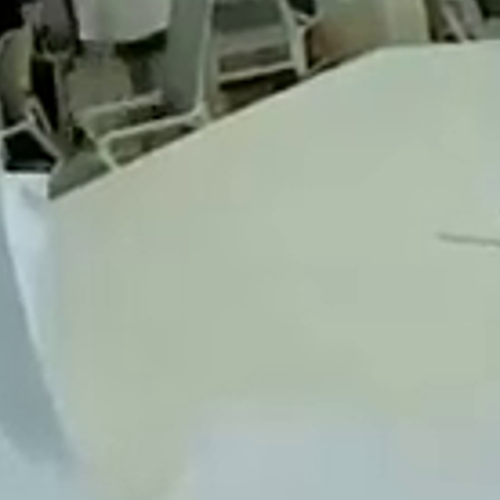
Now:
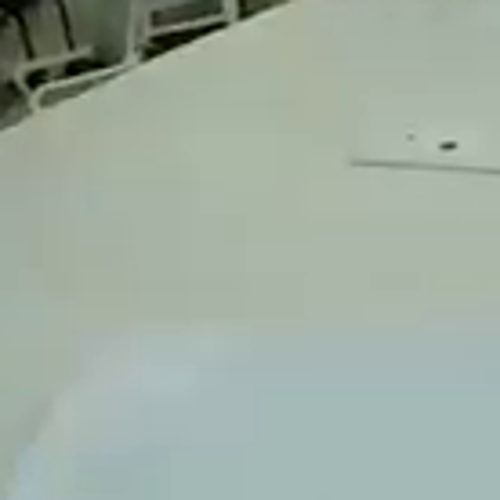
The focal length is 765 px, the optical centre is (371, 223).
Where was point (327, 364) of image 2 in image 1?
[433, 452]
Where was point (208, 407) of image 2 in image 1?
[313, 495]
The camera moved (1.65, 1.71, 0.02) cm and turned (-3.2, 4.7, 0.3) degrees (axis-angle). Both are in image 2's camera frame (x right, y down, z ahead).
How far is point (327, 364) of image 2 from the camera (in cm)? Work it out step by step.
In image 1: (433, 452)
Lens distortion: too large to triangulate
Depth by eye ≈ 27.8 cm
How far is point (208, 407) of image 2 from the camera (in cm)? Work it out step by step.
In image 1: (313, 495)
Lens distortion: too large to triangulate
Depth by eye ≈ 26.4 cm
